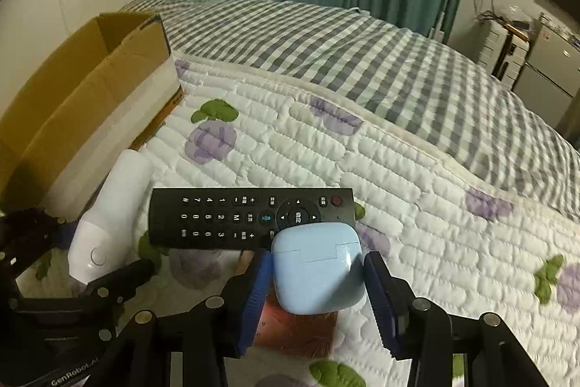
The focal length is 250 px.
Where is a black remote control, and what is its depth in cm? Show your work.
Location: (250, 217)
Endpoints: (251, 187), (251, 249)
Span in pixels = 249 - 187 = 62 px
True span ~ 4.1 cm
Depth = focal length * true span / span in pixels = 250 * 4.1 / 62 = 16.5 cm
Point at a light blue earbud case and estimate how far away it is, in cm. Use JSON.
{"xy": [318, 263], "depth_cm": 11.5}
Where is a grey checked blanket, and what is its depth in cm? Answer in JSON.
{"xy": [359, 50], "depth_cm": 22.7}
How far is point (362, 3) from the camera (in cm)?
160.8
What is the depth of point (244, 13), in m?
0.33
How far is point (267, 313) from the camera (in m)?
0.14
